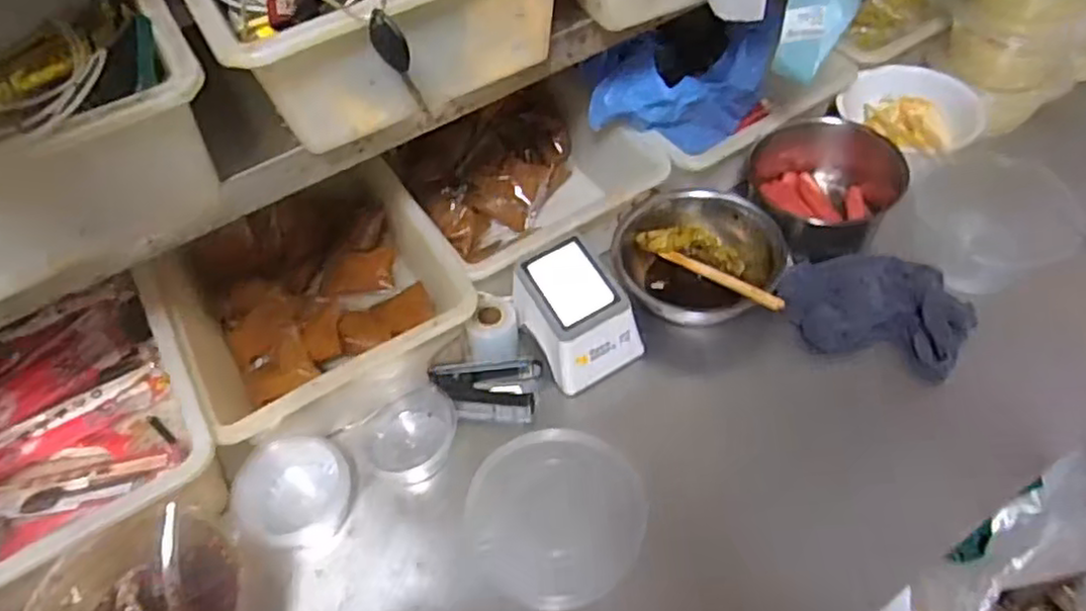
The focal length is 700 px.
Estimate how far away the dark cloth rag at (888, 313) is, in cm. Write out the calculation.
Edges: (779, 282), (973, 330)
True size ≈ 21.8 cm
Size in pixels = √((973 - 779)² + (330 - 282)²) = 200 px
Depth = focal length · true size / size in pixels = 700 · 21.8 / 200 = 76.3 cm
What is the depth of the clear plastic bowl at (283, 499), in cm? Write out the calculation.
Edges: (231, 492), (352, 492)
True size ≈ 11.5 cm
Size in pixels = 352 - 231 = 121 px
Depth = focal length · true size / size in pixels = 700 · 11.5 / 121 = 66.5 cm
